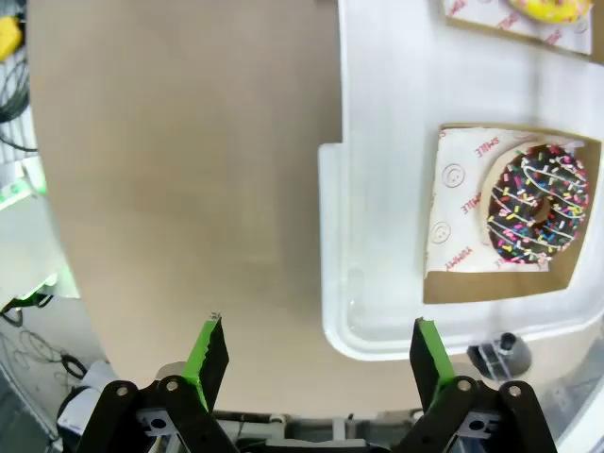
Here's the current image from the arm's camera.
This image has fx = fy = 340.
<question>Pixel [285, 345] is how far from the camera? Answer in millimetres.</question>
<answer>318 millimetres, roughly.</answer>
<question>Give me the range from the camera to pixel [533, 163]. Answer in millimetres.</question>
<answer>Roughly 187 millimetres.</answer>
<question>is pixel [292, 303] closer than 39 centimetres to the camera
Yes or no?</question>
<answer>yes</answer>
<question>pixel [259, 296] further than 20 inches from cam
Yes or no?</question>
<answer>no</answer>
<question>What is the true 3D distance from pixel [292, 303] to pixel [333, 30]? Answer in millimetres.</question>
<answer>My estimate is 219 millimetres.</answer>
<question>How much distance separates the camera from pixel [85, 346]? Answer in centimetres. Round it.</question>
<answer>Approximately 159 centimetres.</answer>
